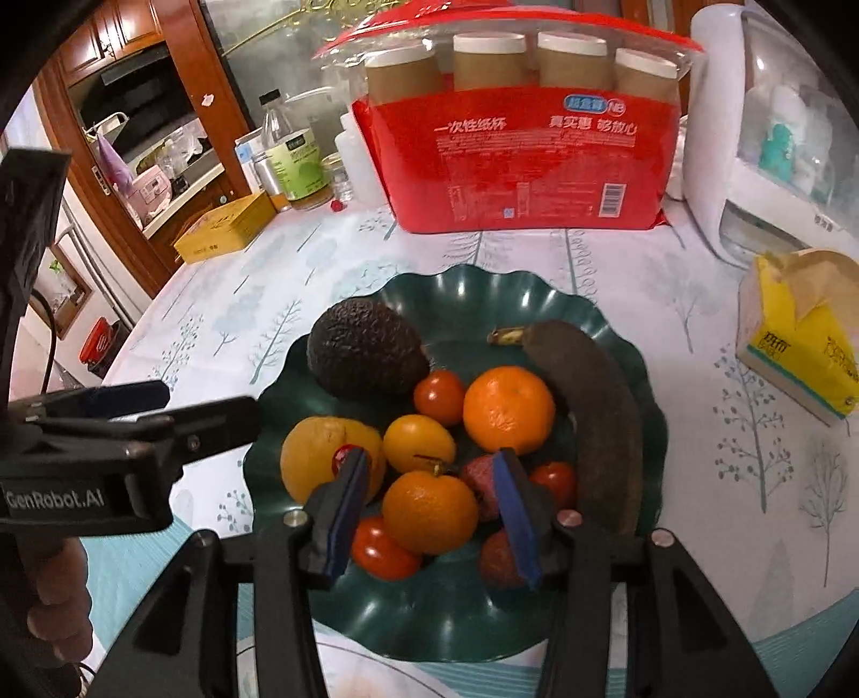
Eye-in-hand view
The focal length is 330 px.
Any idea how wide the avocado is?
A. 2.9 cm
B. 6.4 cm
B
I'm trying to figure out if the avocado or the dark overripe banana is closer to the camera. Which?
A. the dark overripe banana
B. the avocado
A
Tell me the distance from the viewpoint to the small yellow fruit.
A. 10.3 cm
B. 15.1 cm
B
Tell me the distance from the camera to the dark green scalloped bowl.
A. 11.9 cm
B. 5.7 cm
A
